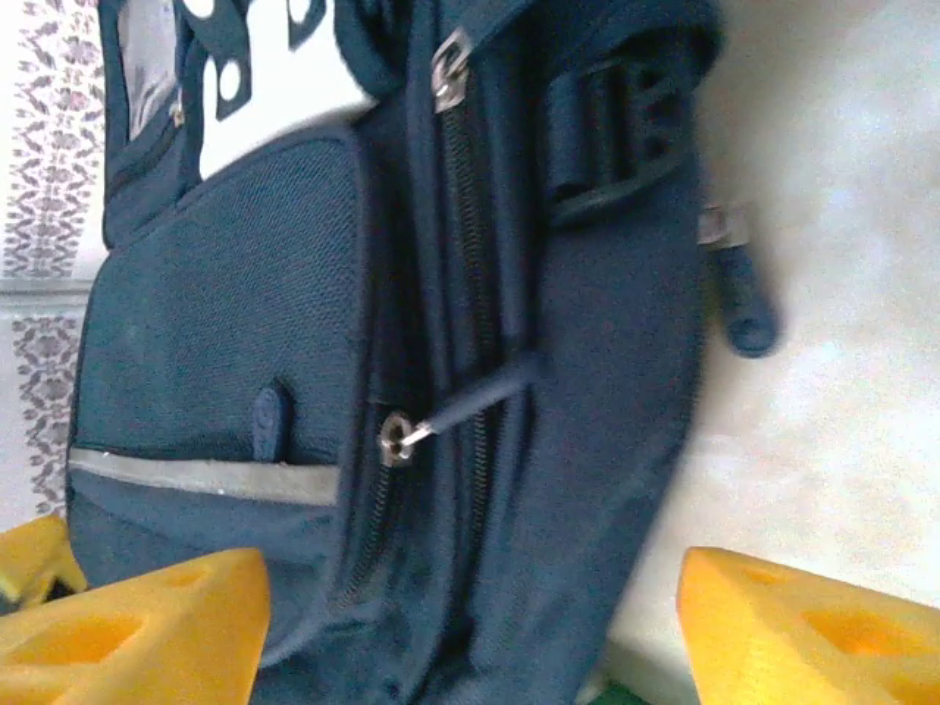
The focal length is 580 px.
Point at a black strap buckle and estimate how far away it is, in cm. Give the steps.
Pixel: (619, 125)
Opposite edges: (616, 56), (620, 203)
Size in pixels = √((620 − 616)² + (203 − 56)²) = 147 px
Physical size ≈ 3.1 cm
Depth = focal length × physical size / size in pixels = 580 × 3.1 / 147 = 12.2 cm
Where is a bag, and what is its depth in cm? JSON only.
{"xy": [461, 253], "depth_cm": 13.6}
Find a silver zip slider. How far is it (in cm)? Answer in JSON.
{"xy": [451, 58], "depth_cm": 13.4}
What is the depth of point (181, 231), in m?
0.219
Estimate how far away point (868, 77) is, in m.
0.128
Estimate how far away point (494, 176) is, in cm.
13.1
